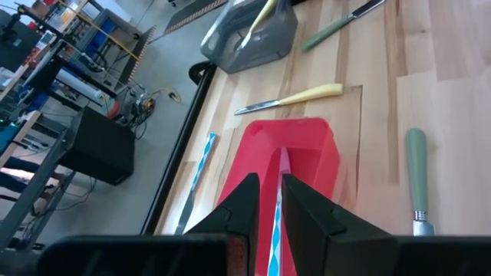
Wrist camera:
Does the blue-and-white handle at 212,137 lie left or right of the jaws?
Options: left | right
left
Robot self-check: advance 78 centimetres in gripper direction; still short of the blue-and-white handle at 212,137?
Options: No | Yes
No
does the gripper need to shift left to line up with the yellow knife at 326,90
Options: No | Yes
No
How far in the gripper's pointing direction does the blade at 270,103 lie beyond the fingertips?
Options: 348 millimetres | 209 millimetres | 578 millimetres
348 millimetres
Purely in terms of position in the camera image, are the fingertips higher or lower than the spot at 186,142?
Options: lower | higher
lower
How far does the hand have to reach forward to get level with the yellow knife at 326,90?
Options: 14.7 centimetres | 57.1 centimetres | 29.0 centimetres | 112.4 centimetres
29.0 centimetres
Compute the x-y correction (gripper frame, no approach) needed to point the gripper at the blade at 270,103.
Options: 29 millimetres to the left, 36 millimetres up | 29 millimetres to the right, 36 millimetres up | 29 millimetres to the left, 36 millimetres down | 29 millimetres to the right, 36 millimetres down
29 millimetres to the right, 36 millimetres down
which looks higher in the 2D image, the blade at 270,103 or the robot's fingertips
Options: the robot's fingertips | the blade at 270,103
the blade at 270,103
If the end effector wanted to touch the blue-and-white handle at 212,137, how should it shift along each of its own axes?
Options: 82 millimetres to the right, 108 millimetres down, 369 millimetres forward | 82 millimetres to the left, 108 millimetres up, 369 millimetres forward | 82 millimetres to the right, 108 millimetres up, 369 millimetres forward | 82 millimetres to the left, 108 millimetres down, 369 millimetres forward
82 millimetres to the left, 108 millimetres down, 369 millimetres forward
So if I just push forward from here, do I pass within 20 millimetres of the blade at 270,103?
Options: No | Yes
No
